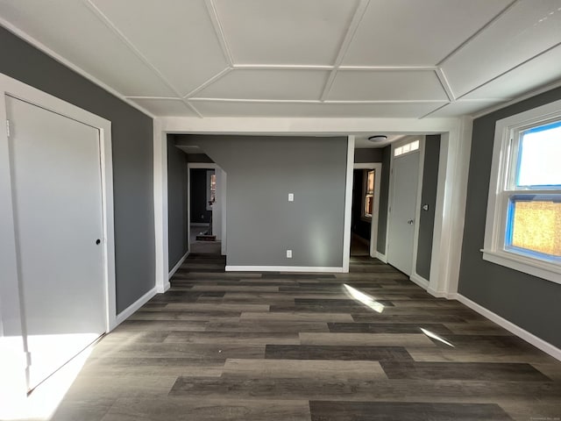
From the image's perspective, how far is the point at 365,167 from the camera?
471cm

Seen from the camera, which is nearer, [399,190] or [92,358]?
[92,358]

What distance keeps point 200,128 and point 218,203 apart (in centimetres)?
314

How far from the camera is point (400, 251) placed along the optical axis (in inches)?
155

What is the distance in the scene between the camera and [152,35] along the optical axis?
4.40 ft

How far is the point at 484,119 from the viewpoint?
2.52 metres

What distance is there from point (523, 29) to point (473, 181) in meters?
1.87

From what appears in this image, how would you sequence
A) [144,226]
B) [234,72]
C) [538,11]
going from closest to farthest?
[538,11] < [234,72] < [144,226]

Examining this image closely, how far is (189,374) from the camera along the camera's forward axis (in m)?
1.60

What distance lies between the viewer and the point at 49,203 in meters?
1.52

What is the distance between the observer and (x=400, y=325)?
2.25 meters

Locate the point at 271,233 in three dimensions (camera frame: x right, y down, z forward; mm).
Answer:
(-159, 401, 3689)

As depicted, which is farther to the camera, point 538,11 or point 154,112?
point 154,112

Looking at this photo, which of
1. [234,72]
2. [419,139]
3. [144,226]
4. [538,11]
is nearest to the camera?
[538,11]

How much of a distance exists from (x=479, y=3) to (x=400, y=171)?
3127mm

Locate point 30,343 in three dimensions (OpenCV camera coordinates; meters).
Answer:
(-1.69, 0.90, 1.44)

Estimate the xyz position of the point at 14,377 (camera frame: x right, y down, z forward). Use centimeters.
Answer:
(-167, 105, 134)

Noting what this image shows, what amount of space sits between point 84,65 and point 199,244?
4602 mm

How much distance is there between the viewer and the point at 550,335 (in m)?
1.87

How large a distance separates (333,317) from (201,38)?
2748 mm

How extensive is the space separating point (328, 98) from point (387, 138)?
224 centimetres

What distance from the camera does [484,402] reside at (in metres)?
1.43
